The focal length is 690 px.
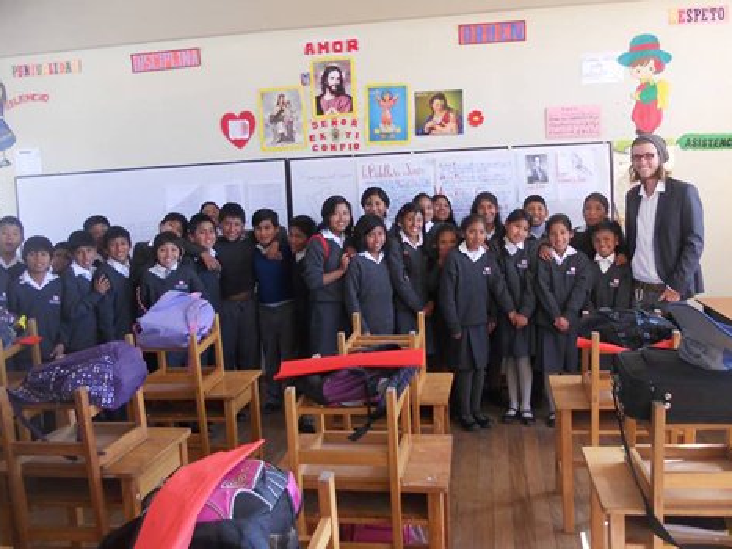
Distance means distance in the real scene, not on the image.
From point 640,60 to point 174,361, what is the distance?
323 centimetres

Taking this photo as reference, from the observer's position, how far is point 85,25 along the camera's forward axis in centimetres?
476

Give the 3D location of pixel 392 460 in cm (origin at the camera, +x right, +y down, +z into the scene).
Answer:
(7, 47, 173)

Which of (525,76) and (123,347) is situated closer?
(123,347)

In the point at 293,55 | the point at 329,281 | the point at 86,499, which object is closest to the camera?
the point at 86,499

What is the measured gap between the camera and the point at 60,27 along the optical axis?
4795mm

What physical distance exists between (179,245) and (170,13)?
1.78 meters

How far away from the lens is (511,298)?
3.68 m

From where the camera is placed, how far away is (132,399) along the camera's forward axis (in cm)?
221

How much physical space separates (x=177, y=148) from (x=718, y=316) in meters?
3.52

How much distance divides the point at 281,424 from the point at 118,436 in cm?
175

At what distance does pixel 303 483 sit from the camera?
5.97 feet

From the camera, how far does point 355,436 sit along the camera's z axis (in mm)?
1877

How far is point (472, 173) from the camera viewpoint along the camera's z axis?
438 cm

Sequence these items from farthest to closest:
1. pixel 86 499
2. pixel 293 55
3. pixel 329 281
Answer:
pixel 293 55
pixel 329 281
pixel 86 499

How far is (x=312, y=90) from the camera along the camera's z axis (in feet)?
14.8

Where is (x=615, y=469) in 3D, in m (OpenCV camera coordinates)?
(0.62, 0.48, 1.70)

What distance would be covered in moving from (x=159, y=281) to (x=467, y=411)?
1.80 m

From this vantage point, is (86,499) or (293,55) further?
(293,55)

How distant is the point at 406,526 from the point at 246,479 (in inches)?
34.3

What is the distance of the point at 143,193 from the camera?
15.8 ft

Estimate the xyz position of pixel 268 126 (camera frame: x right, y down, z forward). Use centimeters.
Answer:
(-65, -99, 459)
